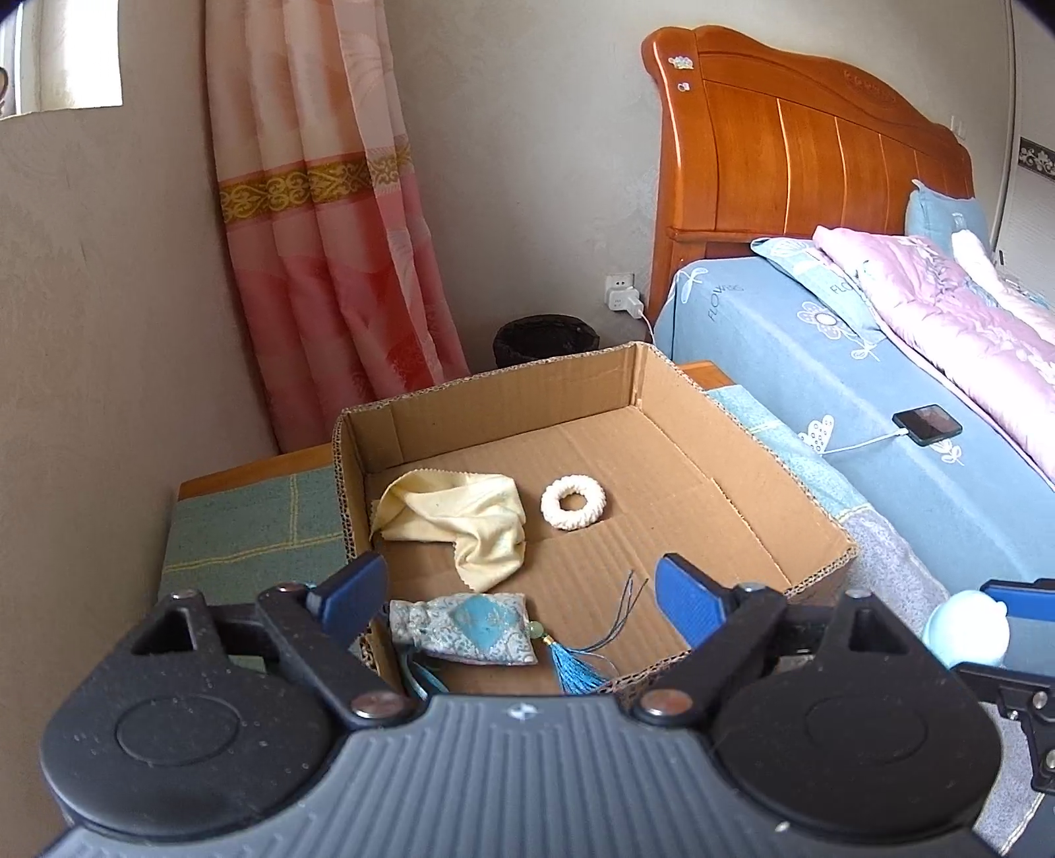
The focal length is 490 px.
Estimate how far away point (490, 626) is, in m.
0.241
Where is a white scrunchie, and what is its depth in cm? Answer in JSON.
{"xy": [577, 484], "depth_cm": 33.6}
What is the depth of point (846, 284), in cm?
86.4
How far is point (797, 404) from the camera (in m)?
0.790
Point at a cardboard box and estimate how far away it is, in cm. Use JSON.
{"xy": [690, 484], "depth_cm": 34.8}
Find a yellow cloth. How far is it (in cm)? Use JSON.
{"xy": [470, 511], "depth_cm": 29.6}
